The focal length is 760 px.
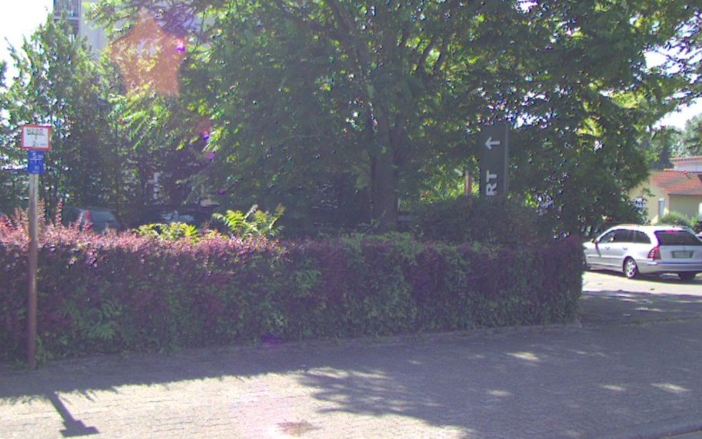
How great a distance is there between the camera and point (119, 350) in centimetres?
691

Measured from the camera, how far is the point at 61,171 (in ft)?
86.4

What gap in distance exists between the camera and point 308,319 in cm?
834

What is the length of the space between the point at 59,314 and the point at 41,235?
70 centimetres

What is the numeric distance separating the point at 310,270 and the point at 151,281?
1.88 m

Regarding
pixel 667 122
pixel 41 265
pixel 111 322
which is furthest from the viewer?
pixel 667 122

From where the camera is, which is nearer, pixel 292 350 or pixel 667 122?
pixel 292 350

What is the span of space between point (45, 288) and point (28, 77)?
2193 centimetres

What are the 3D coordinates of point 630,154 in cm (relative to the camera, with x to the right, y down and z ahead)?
(1049, -236, 3108)

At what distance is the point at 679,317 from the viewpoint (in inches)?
487

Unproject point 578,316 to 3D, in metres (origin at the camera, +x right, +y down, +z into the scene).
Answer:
(3.19, 1.34, 11.47)

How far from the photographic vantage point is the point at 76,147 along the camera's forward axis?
26.3 m

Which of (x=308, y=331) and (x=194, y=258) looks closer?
(x=194, y=258)

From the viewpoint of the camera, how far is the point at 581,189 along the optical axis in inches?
1192

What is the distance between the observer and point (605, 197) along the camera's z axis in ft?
94.3

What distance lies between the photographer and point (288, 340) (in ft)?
26.6

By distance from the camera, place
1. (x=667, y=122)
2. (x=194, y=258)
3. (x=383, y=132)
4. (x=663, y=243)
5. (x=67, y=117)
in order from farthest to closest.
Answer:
(x=67, y=117) → (x=667, y=122) → (x=663, y=243) → (x=383, y=132) → (x=194, y=258)

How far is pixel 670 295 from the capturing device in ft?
51.3

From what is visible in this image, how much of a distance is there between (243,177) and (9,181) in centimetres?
1603

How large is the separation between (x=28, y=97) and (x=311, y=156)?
1491cm

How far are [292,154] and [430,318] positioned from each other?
17.8 feet

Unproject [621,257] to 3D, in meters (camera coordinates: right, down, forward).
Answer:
(7.26, 1.02, 22.07)

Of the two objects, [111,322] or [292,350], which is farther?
[292,350]
